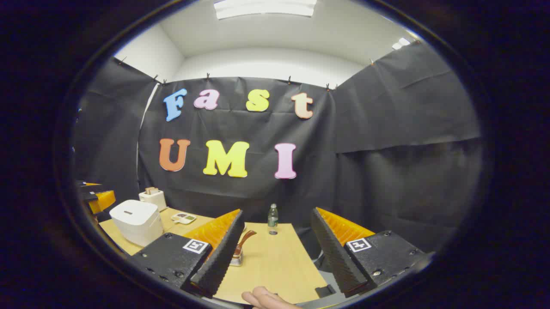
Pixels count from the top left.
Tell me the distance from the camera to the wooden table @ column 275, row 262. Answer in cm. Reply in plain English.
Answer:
The distance from the camera to the wooden table @ column 275, row 262 is 46.1 centimetres.
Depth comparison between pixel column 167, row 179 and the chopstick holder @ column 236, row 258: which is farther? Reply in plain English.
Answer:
Of pixel column 167, row 179 and the chopstick holder @ column 236, row 258, the camera is farther from pixel column 167, row 179.
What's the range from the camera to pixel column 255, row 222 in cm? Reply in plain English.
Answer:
The depth of pixel column 255, row 222 is 102.5 centimetres.
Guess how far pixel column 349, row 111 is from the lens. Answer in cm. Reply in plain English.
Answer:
The estimated depth of pixel column 349, row 111 from the camera is 100.2 centimetres.
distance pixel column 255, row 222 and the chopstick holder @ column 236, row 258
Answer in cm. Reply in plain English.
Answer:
The estimated distance from the chopstick holder @ column 236, row 258 to pixel column 255, row 222 is 62.8 centimetres.
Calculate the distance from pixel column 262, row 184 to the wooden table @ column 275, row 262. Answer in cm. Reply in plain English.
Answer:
Taking depth into account, pixel column 262, row 184 and the wooden table @ column 275, row 262 are 67.5 centimetres apart.
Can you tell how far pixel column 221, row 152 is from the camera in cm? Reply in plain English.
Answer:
The camera's distance to pixel column 221, row 152 comes out to 106.7 centimetres.
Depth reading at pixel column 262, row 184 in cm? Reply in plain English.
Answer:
The camera sees pixel column 262, row 184 at a depth of 105.4 centimetres.
